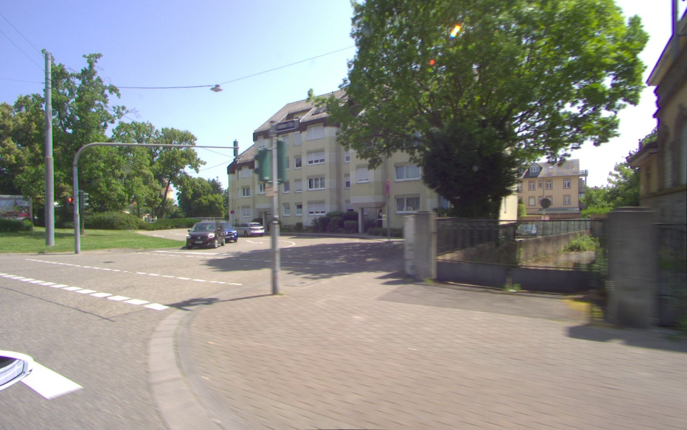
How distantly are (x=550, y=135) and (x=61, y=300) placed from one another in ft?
62.4

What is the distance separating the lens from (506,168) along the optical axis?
1673 cm

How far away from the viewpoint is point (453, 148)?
13.4 meters

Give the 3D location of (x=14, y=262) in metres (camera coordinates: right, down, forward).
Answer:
(-13.28, 1.58, 14.14)

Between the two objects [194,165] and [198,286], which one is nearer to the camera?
[198,286]

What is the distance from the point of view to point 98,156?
31734 mm

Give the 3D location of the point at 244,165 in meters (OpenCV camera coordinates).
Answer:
(-14.11, -7.72, 50.06)

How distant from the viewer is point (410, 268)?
8.69m

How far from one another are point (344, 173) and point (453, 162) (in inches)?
996

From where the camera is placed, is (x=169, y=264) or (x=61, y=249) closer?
(x=169, y=264)

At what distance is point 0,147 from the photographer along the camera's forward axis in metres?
41.1

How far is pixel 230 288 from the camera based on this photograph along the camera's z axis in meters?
8.11

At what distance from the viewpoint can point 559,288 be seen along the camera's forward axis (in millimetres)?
6715

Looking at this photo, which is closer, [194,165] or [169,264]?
[169,264]

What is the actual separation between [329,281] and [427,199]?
21405 mm

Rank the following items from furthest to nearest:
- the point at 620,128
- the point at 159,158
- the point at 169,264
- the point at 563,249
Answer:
the point at 159,158 → the point at 563,249 → the point at 620,128 → the point at 169,264

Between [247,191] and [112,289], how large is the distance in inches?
1710

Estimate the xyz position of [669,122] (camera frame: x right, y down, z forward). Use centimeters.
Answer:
(1118, -327, 1207)

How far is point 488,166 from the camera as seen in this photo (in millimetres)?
14012

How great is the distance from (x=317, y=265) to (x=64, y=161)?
1295 inches

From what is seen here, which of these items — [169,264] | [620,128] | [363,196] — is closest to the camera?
[169,264]

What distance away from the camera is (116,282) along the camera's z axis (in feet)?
29.7

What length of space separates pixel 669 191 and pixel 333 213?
2714 cm
